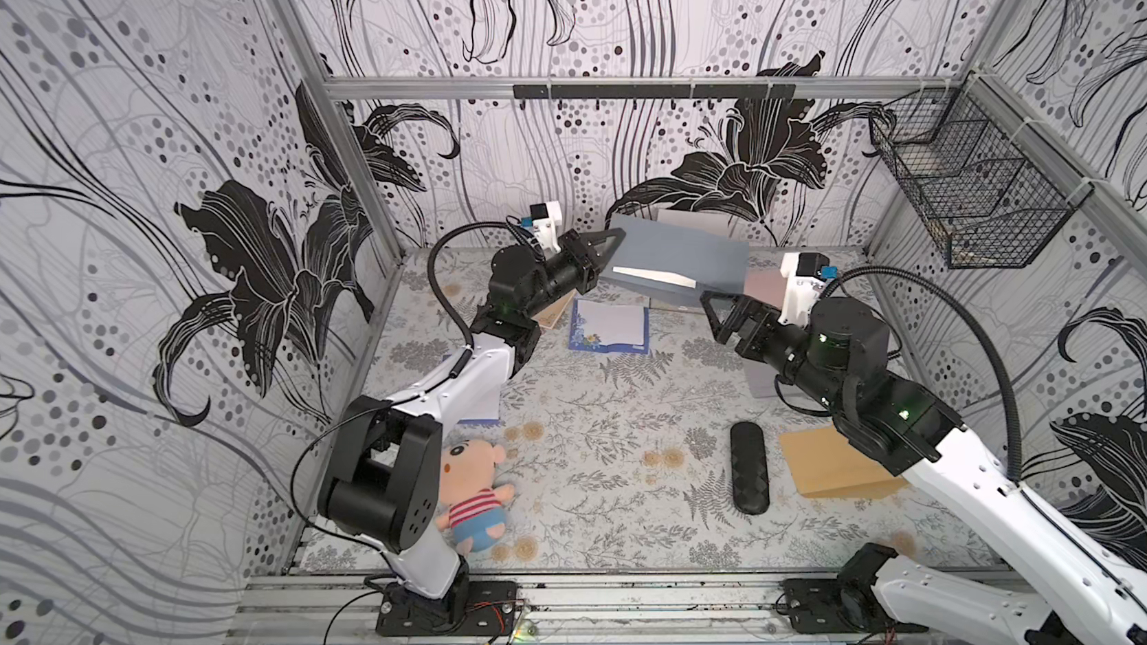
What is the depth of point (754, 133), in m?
1.035
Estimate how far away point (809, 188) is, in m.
1.139
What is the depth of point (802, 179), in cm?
112.7
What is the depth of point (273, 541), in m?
0.842
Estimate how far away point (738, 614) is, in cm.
75.0
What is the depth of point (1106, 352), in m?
0.689
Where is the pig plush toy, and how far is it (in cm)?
(473, 517), 78.1 cm
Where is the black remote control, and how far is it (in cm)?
(747, 437), 90.7 cm
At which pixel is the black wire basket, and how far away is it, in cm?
(973, 170), 91.2 cm
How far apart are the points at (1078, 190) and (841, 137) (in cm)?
43.4
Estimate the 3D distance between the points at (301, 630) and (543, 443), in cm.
44.4
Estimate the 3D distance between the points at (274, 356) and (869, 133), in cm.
116.3
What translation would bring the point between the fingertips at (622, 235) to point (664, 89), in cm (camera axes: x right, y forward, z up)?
8.1, 16.1, 29.2
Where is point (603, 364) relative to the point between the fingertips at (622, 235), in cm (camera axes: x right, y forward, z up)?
-3.4, 25.3, -23.3
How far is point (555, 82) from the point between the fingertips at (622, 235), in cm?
36.4
